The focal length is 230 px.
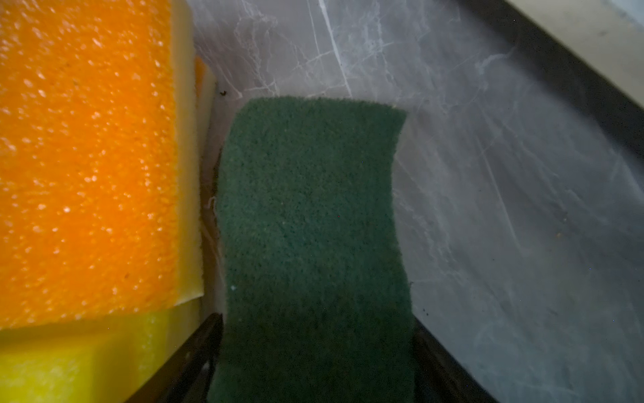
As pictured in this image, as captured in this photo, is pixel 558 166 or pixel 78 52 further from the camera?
pixel 558 166

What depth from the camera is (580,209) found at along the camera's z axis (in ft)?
0.42

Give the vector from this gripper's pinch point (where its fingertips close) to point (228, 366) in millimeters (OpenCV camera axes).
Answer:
(-28, 4, -18)

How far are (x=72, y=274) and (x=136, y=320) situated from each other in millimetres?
27

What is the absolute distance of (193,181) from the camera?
3.28 inches

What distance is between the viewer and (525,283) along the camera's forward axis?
0.12m

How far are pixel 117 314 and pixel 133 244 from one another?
1.9cm

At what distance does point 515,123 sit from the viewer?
5.37 inches

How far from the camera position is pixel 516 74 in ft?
0.46

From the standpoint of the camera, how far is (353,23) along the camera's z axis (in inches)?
5.84

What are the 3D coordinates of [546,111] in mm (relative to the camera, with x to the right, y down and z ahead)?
(141, -47, 137)

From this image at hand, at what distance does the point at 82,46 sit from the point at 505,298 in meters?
0.22

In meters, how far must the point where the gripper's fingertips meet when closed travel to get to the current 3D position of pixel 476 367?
0.10

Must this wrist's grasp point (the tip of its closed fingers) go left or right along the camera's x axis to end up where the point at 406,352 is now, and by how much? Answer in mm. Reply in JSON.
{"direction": "right", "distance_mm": 32}

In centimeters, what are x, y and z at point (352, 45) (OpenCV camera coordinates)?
(2.5, -9.0, 14.6)

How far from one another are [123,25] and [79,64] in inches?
0.77

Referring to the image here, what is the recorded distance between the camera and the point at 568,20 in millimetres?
83

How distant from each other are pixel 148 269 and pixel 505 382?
17.3cm

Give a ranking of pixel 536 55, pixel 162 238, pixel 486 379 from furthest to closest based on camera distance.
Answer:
pixel 536 55 > pixel 486 379 > pixel 162 238

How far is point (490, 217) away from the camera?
130mm

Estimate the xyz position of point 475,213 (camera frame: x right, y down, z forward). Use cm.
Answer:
(9.3, 1.0, 13.0)

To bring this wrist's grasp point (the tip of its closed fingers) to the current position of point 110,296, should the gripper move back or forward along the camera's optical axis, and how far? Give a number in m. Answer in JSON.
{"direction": "back", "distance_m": 0.029}

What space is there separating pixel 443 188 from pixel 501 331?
0.08m

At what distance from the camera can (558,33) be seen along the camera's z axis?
88 mm

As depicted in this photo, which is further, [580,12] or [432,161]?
[432,161]

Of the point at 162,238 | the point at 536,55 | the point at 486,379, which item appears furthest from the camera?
the point at 536,55

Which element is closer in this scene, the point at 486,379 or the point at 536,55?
the point at 486,379
